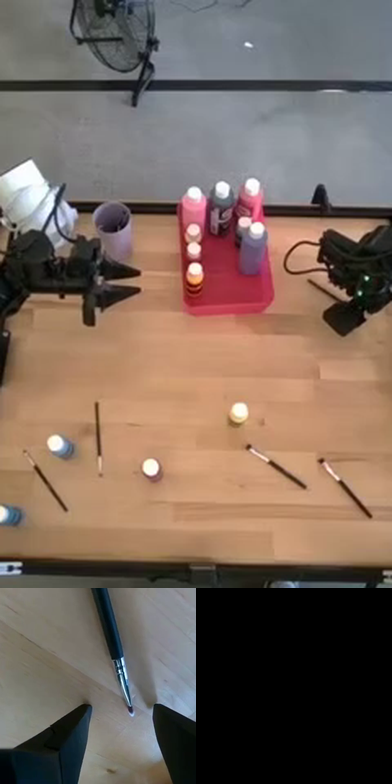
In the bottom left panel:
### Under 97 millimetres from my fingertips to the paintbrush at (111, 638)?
yes

